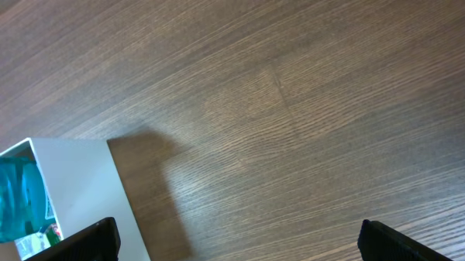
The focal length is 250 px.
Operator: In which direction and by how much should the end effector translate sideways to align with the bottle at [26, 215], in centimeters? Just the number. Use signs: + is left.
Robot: +20.3
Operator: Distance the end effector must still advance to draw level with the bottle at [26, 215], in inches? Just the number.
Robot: 4.2
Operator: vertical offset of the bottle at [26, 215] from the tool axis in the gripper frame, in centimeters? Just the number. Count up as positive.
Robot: -8.9
